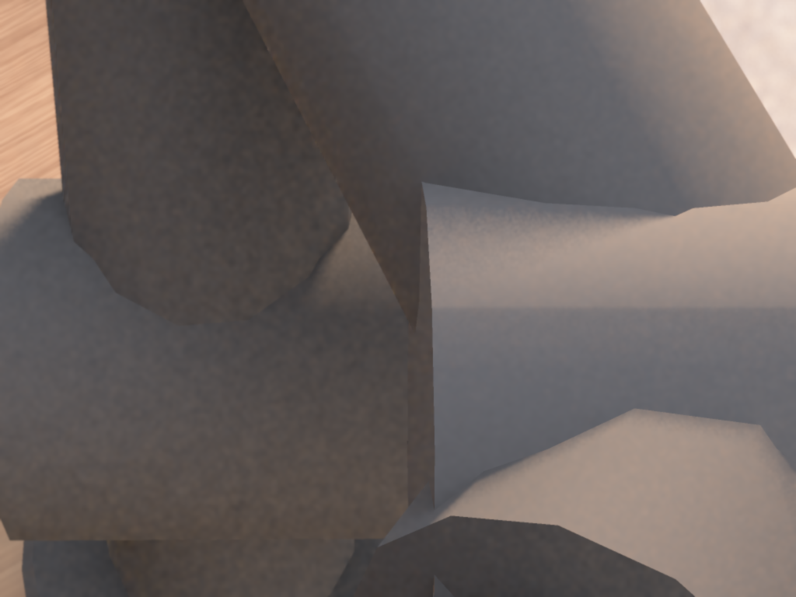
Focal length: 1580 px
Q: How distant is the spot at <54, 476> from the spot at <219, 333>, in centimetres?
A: 5.9 cm.
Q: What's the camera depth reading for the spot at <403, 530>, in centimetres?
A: 24.6 cm.
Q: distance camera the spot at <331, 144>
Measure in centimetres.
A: 30.6 cm.
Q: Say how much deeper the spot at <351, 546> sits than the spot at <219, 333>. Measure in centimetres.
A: 10.1 cm.
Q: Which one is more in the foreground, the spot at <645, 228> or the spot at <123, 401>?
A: The spot at <645, 228>.
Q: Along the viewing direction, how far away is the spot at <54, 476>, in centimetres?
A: 41.6 cm.
